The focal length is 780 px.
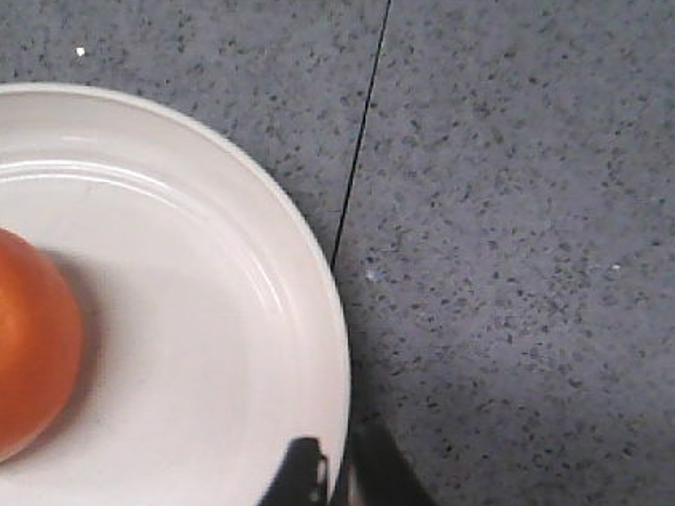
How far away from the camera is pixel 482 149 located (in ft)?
0.950

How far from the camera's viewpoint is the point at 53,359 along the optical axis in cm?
21.4

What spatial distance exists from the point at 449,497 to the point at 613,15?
0.659ft

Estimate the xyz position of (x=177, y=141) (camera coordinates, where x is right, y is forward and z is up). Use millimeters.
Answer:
(-53, 261, 37)

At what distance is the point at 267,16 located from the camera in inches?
12.22

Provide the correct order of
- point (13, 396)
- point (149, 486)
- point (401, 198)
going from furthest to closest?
point (401, 198) → point (149, 486) → point (13, 396)

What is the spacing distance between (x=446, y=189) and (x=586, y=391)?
0.084m

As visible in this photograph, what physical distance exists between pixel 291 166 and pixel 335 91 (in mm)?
36

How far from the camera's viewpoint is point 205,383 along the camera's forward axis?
0.249 m

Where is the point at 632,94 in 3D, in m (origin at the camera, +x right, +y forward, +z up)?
(0.112, 0.302, 0.060)

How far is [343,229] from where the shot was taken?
0.902 feet

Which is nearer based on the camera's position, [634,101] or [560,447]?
[560,447]

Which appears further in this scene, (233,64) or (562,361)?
(233,64)

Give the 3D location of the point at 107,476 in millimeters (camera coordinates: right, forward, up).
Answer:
(-70, 237, -68)

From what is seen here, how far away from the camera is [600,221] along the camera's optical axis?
0.279 m

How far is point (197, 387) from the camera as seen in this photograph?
0.815 ft

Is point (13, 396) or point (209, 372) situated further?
point (209, 372)

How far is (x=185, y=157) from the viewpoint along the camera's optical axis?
0.263 meters

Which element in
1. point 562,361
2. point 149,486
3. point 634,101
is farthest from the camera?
point 634,101

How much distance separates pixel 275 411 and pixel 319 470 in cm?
14.6

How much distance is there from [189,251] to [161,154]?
0.034 metres

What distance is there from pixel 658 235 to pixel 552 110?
0.060 meters

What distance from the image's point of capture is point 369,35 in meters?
0.309
